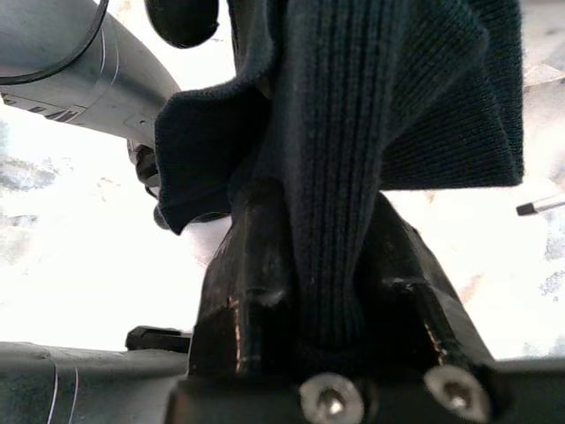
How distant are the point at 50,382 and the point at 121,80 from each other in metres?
0.215

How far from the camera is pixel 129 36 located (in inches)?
11.20

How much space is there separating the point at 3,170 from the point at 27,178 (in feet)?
0.211

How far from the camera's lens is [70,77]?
0.241 m

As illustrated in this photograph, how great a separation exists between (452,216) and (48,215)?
91.5cm

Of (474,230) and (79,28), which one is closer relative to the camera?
(79,28)

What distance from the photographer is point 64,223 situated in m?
0.794

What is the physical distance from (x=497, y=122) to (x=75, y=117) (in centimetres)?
29.8

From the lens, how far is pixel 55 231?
789 millimetres

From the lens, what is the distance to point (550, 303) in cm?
73.6

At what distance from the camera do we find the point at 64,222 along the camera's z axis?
2.609ft

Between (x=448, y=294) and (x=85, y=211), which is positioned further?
(x=85, y=211)

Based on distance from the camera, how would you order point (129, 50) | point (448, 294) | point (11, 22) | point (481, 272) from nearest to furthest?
point (448, 294) → point (11, 22) → point (129, 50) → point (481, 272)

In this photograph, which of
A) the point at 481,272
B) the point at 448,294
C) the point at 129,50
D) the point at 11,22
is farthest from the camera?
the point at 481,272

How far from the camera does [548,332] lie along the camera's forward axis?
2.356 feet

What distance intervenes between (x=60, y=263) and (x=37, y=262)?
0.173 feet

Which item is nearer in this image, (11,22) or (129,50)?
(11,22)

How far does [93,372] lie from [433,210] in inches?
29.03

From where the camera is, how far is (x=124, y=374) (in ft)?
0.849

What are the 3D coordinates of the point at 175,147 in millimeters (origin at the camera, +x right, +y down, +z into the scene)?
(-31, -17, 103)

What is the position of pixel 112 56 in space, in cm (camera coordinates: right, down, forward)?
(-12.7, -11.2, 26.3)

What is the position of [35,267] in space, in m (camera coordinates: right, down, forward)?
(-0.540, 0.132, 0.769)

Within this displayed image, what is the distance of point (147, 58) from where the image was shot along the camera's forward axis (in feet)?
0.988
